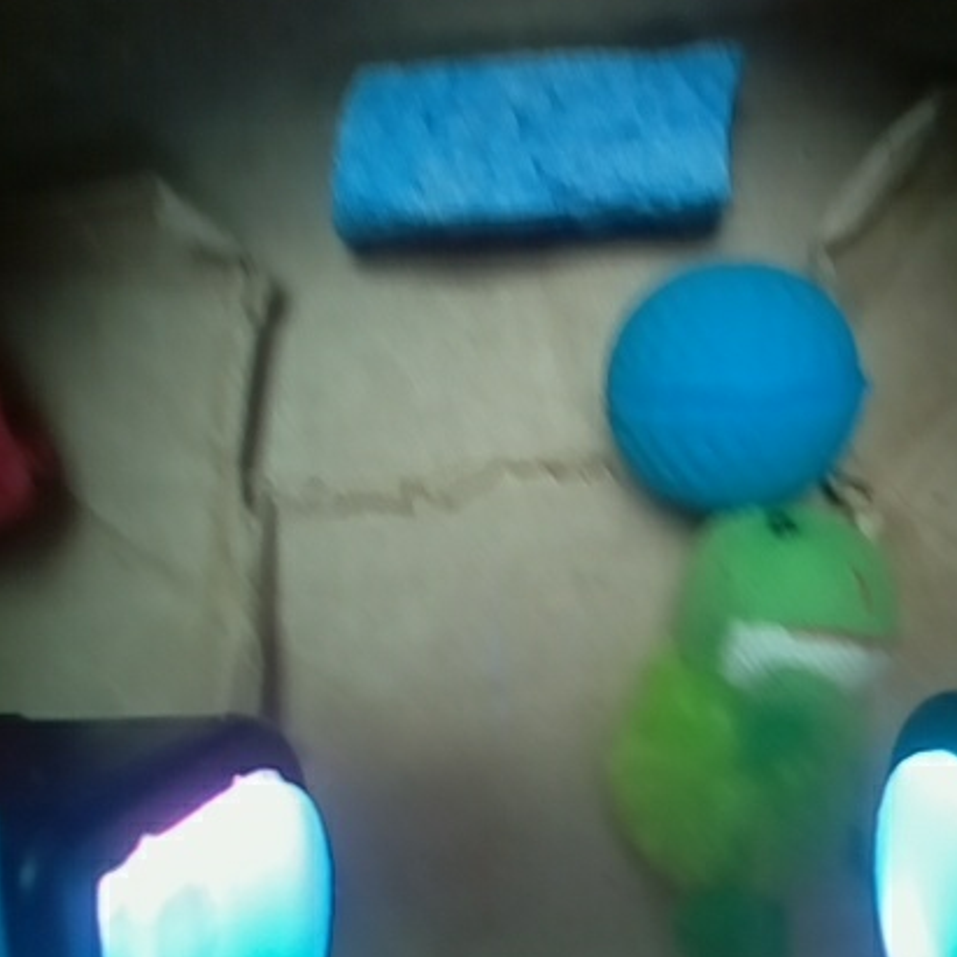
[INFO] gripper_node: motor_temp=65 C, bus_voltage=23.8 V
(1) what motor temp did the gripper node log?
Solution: The gripper node logged a motor temp of 65 C.
(2) I'm wondering whether the flat blue sponge located at (534, 138) is less wide than 4.9 centimeters. Reply YES or NO.
Solution: YES.
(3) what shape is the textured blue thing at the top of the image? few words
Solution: A rectangular block
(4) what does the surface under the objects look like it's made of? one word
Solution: Cardboard
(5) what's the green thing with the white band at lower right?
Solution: It looks like a green toy animal, possibly a plush.
